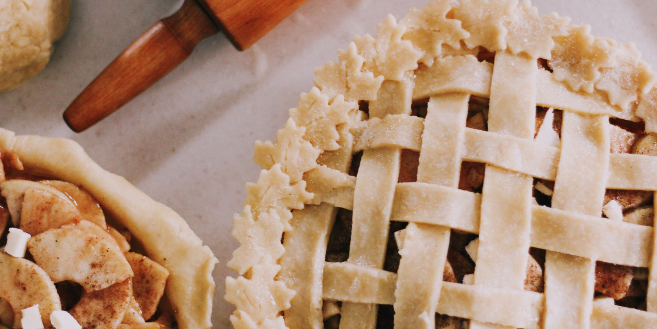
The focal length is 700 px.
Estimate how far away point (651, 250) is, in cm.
36.2
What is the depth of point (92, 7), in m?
0.496
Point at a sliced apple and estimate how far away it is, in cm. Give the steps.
Pixel: (79, 257)
Edges: (27, 241), (131, 274)
Apparent size = sqrt((131 - 27)**2 + (274 - 241)**2) = 109 px
True size ~ 5.8 cm
Distance from the camera = focal length * true size / apparent size = 700 * 5.8 / 109 = 37.2 cm
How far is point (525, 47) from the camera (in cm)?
37.7
